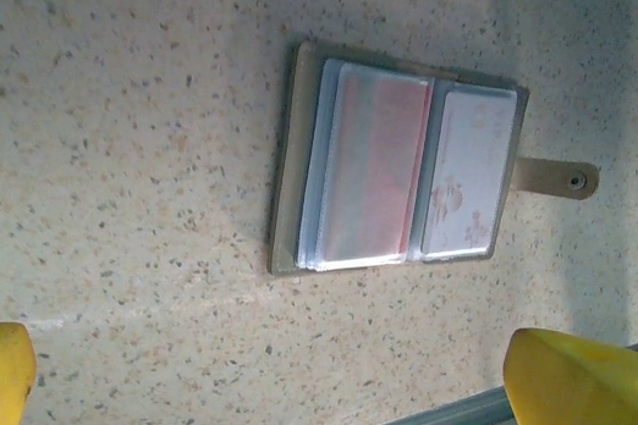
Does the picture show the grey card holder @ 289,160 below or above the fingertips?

above

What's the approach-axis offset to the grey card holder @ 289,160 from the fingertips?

approx. 11.9 centimeters

